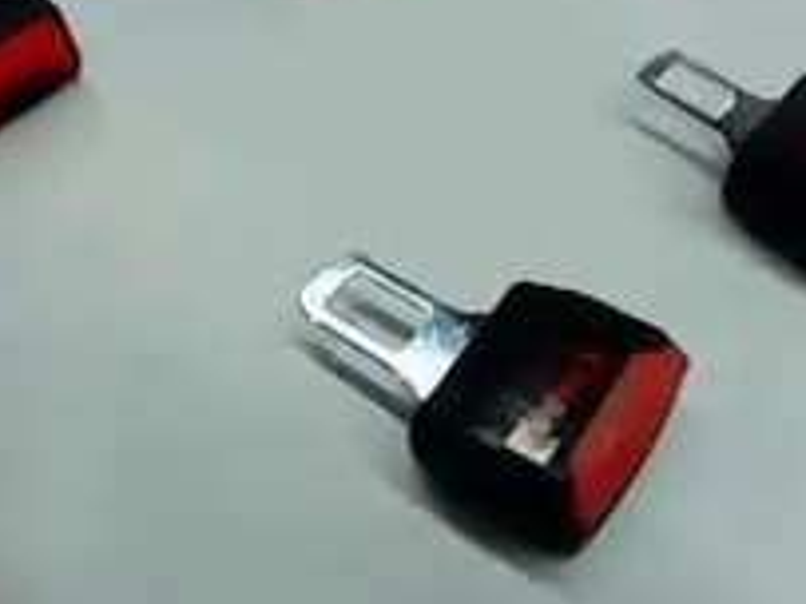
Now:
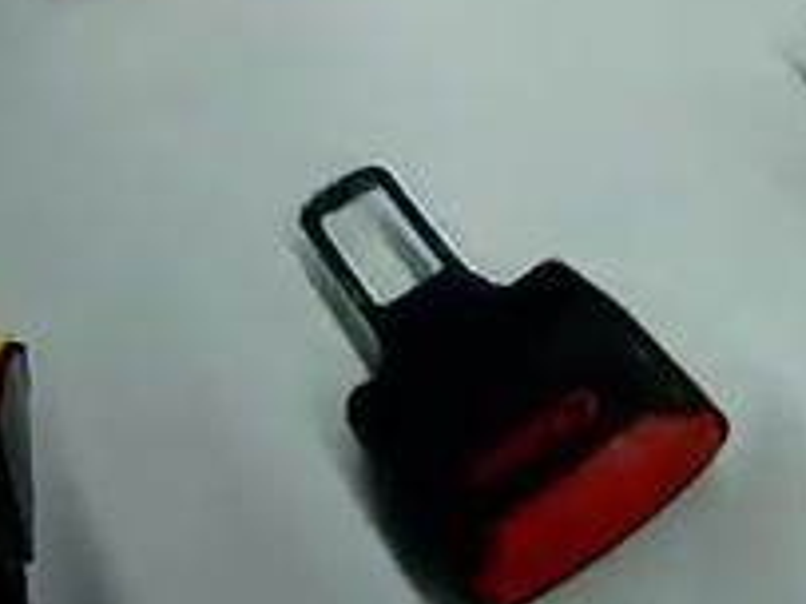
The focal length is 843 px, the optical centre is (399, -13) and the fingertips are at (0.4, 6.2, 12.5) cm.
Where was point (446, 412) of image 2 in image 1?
[485, 403]
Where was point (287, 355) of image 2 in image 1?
[325, 420]
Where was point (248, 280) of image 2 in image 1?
[265, 376]
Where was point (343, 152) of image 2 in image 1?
[316, 255]
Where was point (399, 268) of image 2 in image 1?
[395, 325]
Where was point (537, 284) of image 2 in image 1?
[515, 300]
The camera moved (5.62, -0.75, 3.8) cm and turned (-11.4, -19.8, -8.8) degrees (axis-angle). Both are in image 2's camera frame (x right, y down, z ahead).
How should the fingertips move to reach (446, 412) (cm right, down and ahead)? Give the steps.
Same point in image 1: (485, 403)
Lens distortion: significant, but it mostly cancels in the depth
Without the rotation = (485, 403) rotated by (11.4, 19.8, 8.8) degrees = (727, 266)
Parallax in x = 727 − 446 = 281 px
Pixels from centre = 727 − 399 = 328 px
Depth = (focal length × move right − pixels from centre × move ahead) / parallax = (843 × 5.62 − 328 × 3.8) / 281 = (4737.66 − 1246.4) / 281 = 3491.26 / 281 = 12.4 cm
Right of the camera ≈ 0.8 cm
Down from the camera ≈ 6.9 cm
Offset = (right, down, depth) − fingertips = (0.8, 6.9, 12.4) − (0.4, 6.2, 12.5) = (0.4, 0.7, -0.1) cm
Between the fingers? yes
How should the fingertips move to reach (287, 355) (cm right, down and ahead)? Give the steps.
Same point in image 1: (325, 420)
Lens distortion: significant, but it mostly cancels in the depth
Without the rotation = (325, 420) rotated by (11.4, 19.8, 8.8) degrees = (565, 237)
Parallax in x = 565 − 287 = 278 px
Pixels from centre = 565 − 399 = 166 px
Depth = (focal length × move right − pixels from centre × move ahead) / parallax = (843 × 5.62 − 166 × 3.8) / 278 = (4737.66 − 630.8) / 278 = 4106.86 / 278 = 14.8 cm
Right of the camera ≈ -2.1 cm
Down from the camera ≈ 7.0 cm
Offset = (right, down, depth) − fingertips = (-2.1, 7.0, 14.8) − (0.4, 6.2, 12.5) = (-2.5, 0.8, 2.3) cm
Between the fingers? no
